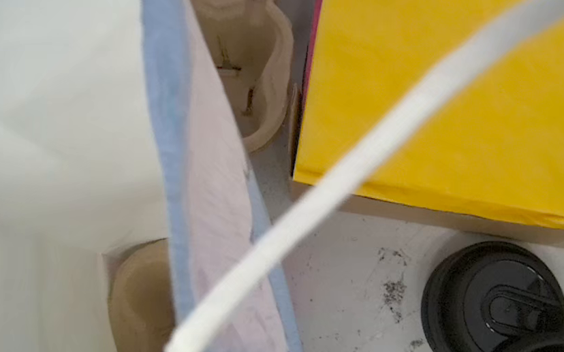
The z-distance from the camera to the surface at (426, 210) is 28.3 centimetres.
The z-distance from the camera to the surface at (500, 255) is 29.1 centimetres.
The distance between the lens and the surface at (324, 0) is 32.4 centimetres.
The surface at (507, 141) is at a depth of 28.8 centimetres.
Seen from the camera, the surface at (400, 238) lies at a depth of 32.8 centimetres.
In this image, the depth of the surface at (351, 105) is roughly 29.7 centimetres.
